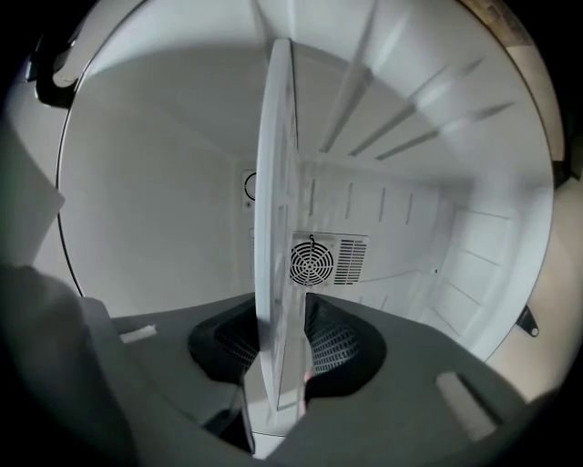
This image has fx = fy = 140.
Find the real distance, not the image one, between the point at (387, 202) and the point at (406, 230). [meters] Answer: about 0.067 m
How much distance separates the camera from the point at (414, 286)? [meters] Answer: about 0.229 m
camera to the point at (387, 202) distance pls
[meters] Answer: about 0.200 m
